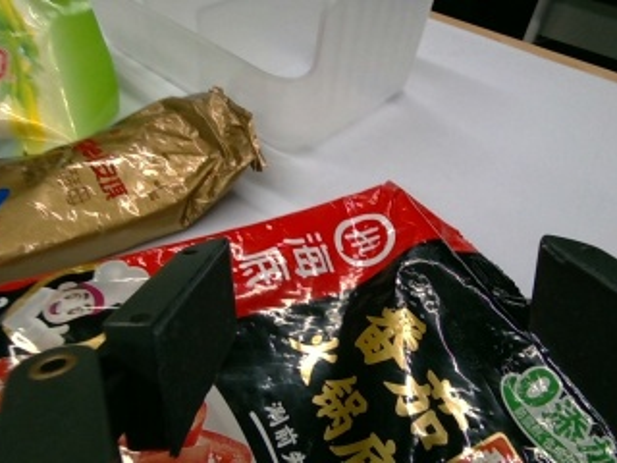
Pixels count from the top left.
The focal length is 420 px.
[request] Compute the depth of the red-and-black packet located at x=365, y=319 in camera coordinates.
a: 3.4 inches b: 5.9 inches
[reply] b: 5.9 inches
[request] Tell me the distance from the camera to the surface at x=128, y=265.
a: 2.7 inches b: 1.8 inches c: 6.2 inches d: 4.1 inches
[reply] c: 6.2 inches
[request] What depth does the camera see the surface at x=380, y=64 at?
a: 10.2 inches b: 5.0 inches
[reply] a: 10.2 inches
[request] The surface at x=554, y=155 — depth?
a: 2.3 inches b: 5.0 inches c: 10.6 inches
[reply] c: 10.6 inches
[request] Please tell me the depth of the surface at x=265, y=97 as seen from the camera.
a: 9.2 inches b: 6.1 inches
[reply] a: 9.2 inches
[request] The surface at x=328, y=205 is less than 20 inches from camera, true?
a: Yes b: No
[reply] a: Yes
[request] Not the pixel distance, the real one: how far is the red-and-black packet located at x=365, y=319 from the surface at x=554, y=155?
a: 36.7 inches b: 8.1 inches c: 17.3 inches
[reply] b: 8.1 inches
